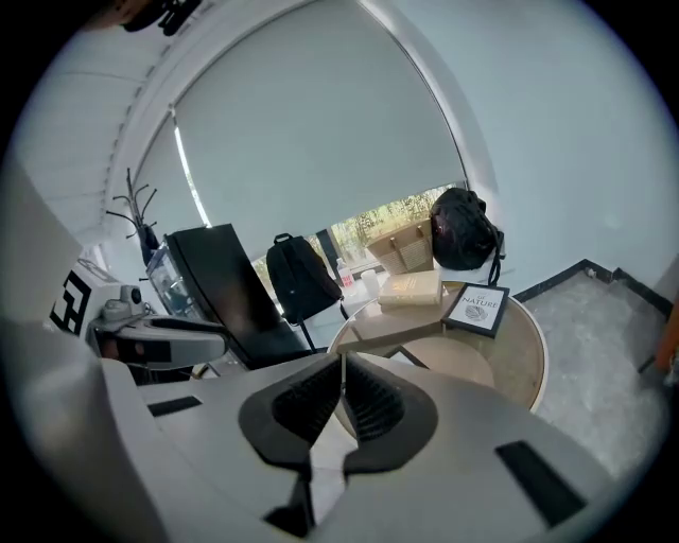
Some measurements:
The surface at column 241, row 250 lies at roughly eight hundred sixty-four millimetres from the camera.
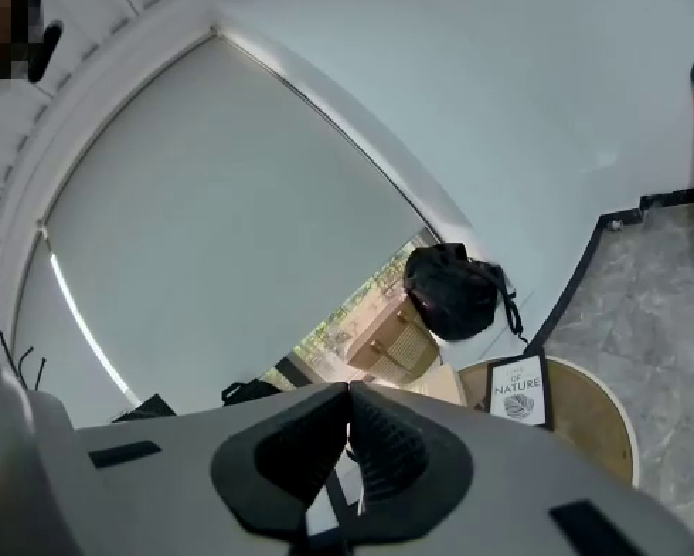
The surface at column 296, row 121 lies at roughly nine hundred eighteen millimetres from the camera.
